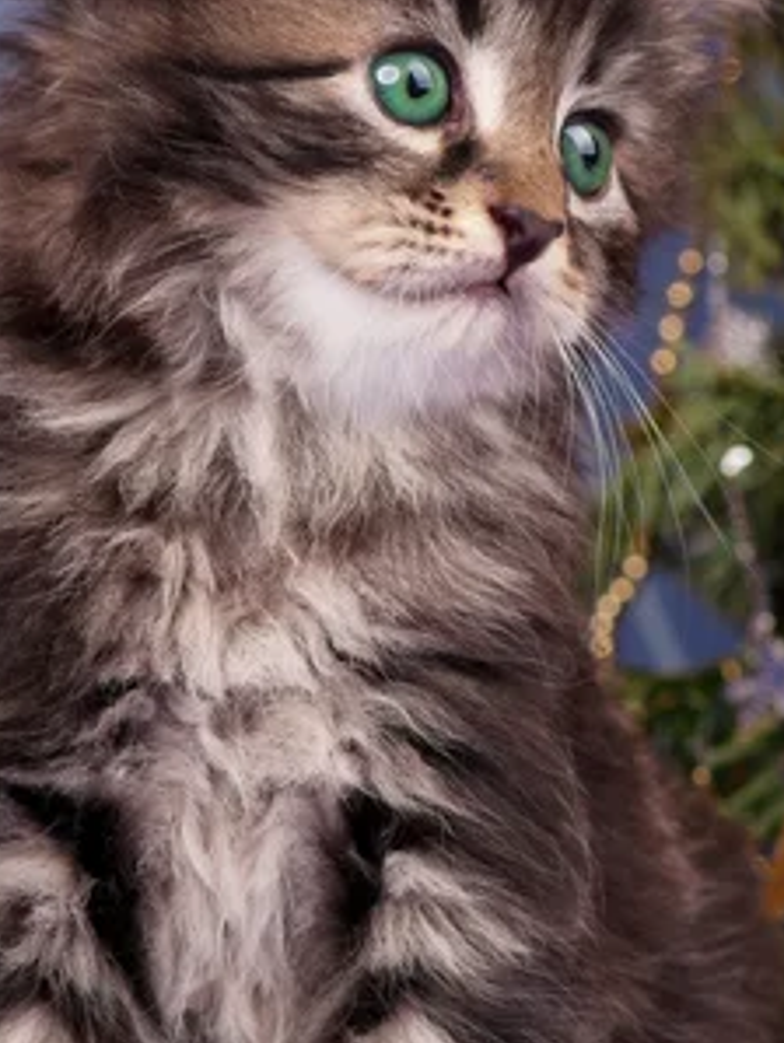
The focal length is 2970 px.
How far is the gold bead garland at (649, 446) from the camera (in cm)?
269.9
